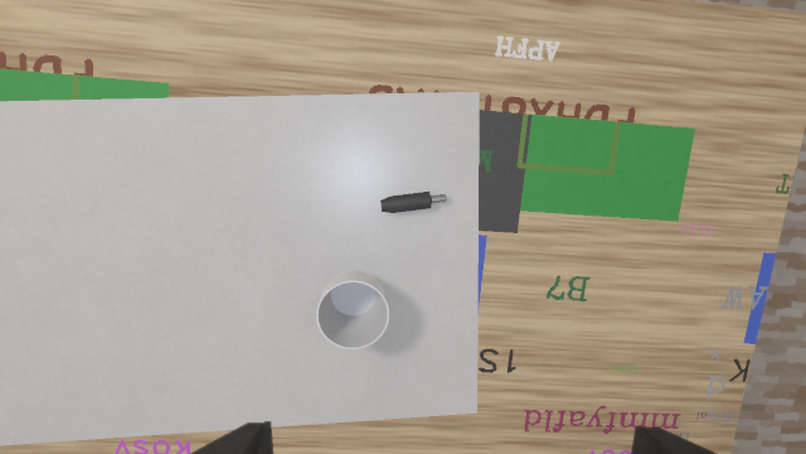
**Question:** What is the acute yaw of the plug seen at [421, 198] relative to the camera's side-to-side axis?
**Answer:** approx. 7 deg

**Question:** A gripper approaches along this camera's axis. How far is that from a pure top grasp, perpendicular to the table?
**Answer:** approx. 12 deg

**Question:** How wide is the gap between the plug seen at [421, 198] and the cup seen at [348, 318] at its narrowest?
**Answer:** approx. 4.3 centimetres

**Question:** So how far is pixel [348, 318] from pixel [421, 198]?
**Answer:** approx. 9.9 centimetres

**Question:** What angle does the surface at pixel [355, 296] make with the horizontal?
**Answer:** approx. 0 deg

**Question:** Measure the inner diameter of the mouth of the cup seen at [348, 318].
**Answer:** approx. 4.3 centimetres

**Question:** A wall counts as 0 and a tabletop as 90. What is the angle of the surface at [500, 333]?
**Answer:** approx. 90 deg

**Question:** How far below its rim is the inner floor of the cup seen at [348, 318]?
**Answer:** approx. 4.0 centimetres

